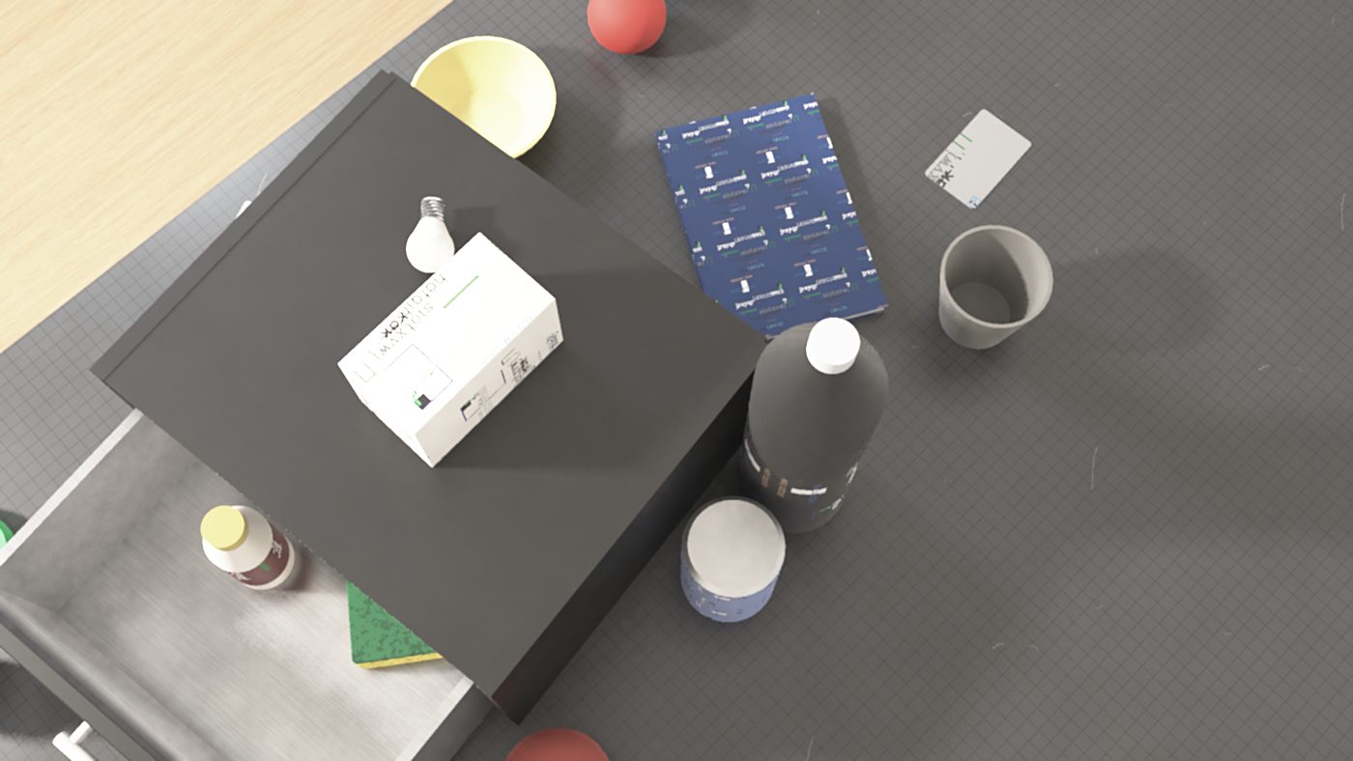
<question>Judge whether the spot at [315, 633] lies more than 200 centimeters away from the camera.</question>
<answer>no</answer>
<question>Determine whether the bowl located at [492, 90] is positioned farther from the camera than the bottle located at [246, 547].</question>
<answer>yes</answer>
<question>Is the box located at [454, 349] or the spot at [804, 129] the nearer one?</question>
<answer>the box located at [454, 349]</answer>
